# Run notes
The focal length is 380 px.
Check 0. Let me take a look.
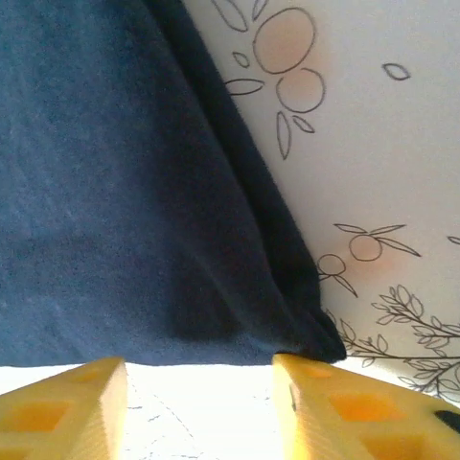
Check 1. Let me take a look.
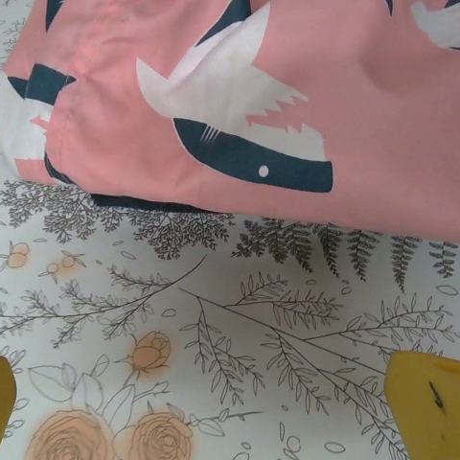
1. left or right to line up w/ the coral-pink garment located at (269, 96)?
The coral-pink garment located at (269, 96) lies to the gripper's right.
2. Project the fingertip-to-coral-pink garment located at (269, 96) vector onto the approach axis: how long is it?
Depth-wise, along the approach, the coral-pink garment located at (269, 96) lies in front of the fingers by 8.0 cm.
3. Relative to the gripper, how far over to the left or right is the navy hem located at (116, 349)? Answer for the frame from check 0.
Compared with the fingertips, the navy hem located at (116, 349) sits off to the side by 2.8 cm to the left.
